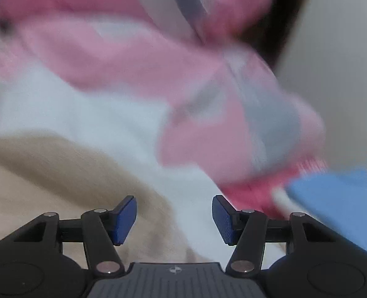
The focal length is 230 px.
The straight-line distance between the surface at column 165, row 122 and the blurred cream garment @ column 23, row 196 is 20.6cm.
The camera is separated from the blurred cream garment @ column 23, row 196 by 19.7cm.
Between the surface at column 10, row 123 and the surface at column 267, row 204, the object deeper in the scene is the surface at column 267, row 204.
distance from the surface at column 342, row 158 to the surface at column 173, row 70 is roughly 122.4cm
Of the surface at column 342, row 158 and the surface at column 306, row 16, the one sitting further away is the surface at column 306, row 16.
